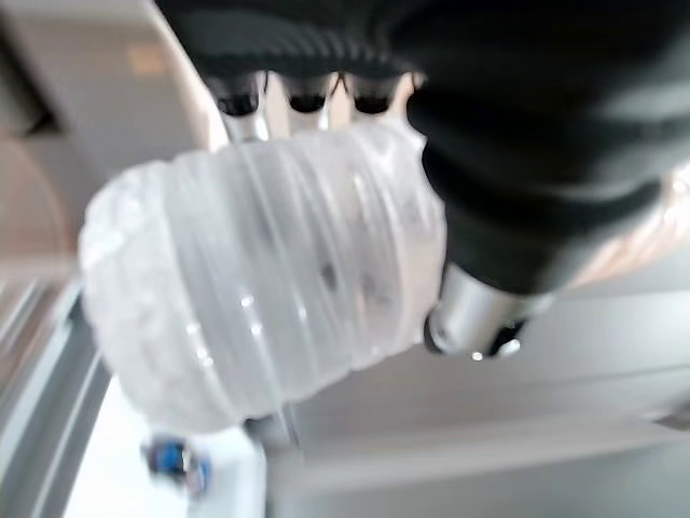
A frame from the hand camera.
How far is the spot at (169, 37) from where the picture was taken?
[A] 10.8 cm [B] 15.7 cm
B

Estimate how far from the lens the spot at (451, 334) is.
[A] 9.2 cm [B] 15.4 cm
A

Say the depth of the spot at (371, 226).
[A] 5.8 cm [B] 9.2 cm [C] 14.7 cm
B

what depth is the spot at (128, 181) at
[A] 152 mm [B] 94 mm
B

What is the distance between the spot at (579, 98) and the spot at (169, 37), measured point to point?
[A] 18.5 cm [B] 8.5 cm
A

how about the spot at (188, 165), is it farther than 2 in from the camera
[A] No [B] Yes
B

